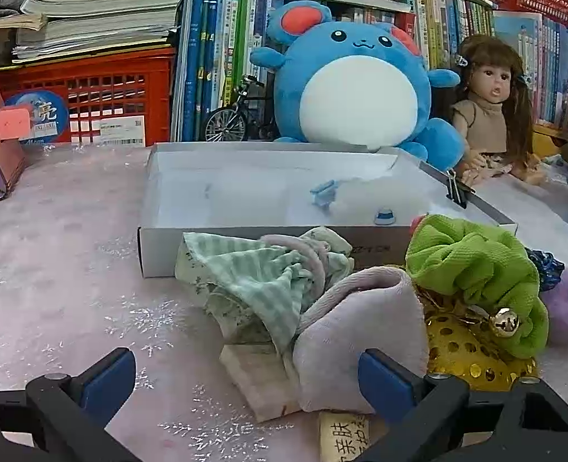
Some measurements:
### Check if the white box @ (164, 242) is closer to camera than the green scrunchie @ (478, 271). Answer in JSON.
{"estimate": false}

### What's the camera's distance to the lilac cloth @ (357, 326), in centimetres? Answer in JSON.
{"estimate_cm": 16.1}

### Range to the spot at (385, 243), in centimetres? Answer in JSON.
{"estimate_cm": 27.9}

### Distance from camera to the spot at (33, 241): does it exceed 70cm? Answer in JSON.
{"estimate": false}

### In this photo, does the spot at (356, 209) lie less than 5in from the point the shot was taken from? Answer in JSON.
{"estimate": false}

